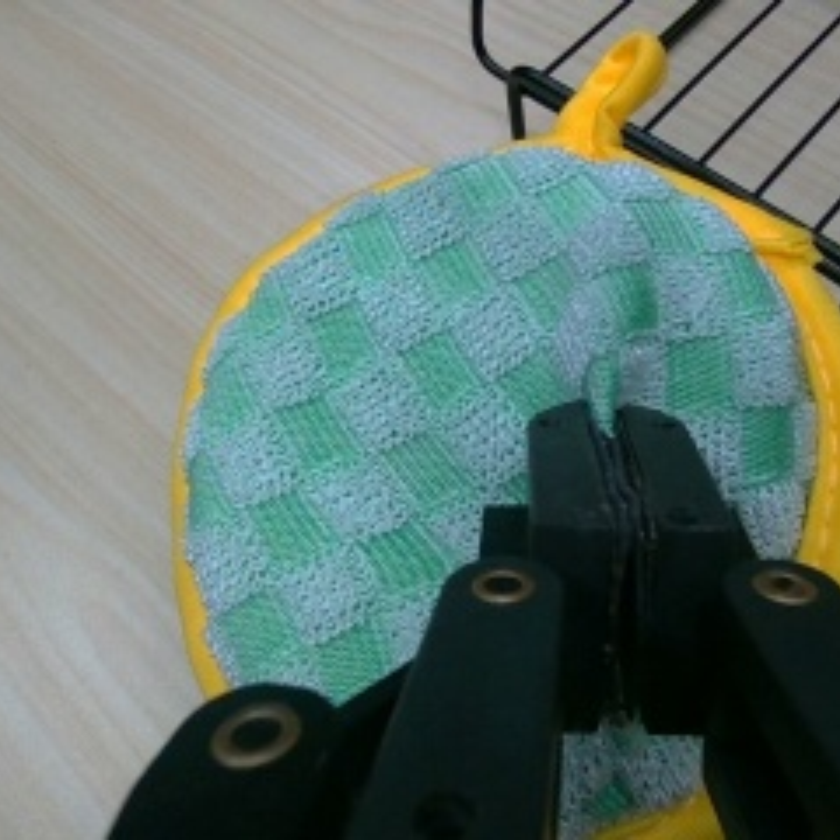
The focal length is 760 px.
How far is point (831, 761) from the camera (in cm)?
5.1
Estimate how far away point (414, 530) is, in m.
0.118
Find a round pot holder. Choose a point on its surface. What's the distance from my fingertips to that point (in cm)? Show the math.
Where the fingertips would meet: at (594, 463), depth ≈ 11.2 cm
Round pot holder: at (544, 274), depth ≈ 12.9 cm
Ahead = object depth - fingertip depth = 12.9 - 11.2 = 1.7 cm
Right of the fingertips ≈ -0.7 cm
Down from the fingertips ≈ -3.1 cm
Straight-line distance = sqrt(ahead^2 + right^2 + down^2) = sqrt(1.7^2 + (-0.7)^2 + (-3.1)^2) = 3.6 cm
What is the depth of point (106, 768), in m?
0.175
